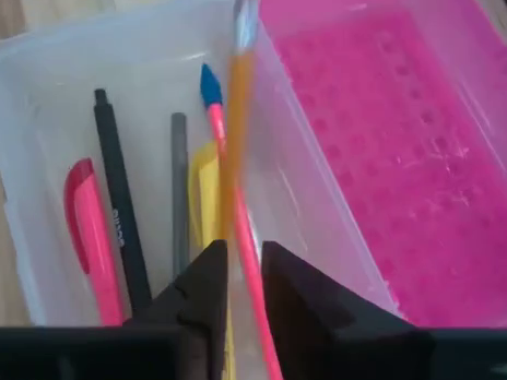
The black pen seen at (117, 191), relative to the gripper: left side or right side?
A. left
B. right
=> A
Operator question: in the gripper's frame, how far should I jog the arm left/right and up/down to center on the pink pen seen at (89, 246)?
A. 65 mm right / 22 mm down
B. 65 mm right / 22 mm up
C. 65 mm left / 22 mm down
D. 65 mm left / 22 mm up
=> C
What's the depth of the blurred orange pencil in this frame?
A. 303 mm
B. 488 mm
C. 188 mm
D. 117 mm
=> C
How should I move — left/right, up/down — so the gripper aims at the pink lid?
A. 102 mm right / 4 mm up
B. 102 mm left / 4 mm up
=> A
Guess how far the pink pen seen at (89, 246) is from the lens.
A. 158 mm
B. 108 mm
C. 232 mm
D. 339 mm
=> A
